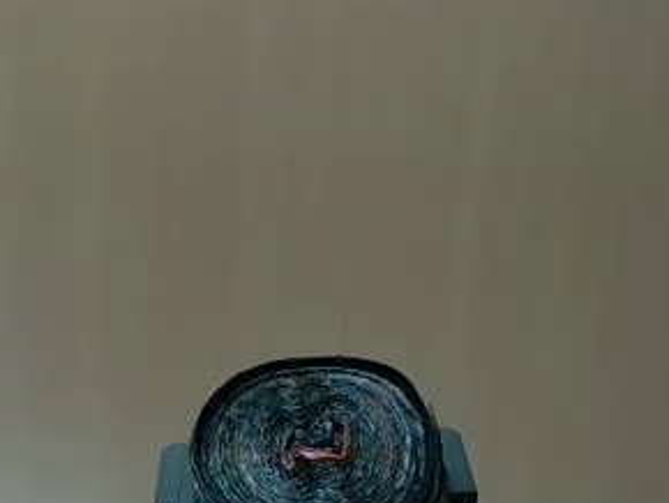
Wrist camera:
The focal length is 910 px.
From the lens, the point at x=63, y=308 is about 0.531 meters away.
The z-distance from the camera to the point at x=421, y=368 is 0.498 meters.
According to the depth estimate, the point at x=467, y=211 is 0.465 meters from the camera.
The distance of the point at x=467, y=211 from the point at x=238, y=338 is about 0.148 meters.
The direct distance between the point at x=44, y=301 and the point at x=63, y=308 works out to 0.012 meters.
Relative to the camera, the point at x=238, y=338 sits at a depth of 0.514 meters.
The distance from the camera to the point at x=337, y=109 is 0.462 meters.
